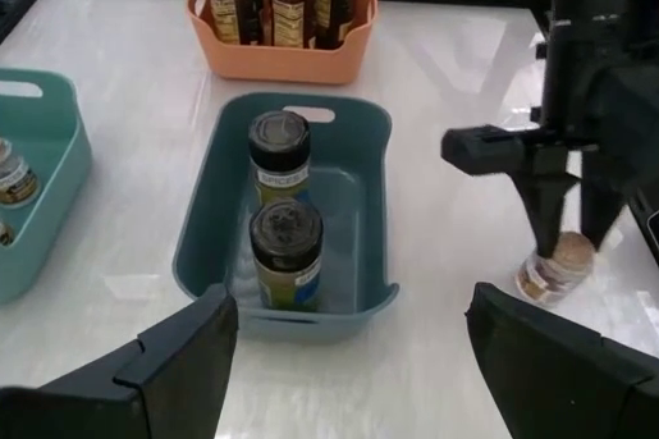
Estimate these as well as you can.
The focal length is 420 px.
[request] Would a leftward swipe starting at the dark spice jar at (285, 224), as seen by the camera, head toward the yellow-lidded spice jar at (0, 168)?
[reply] yes
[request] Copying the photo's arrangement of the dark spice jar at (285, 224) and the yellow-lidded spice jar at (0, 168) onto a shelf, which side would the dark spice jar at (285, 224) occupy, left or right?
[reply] right
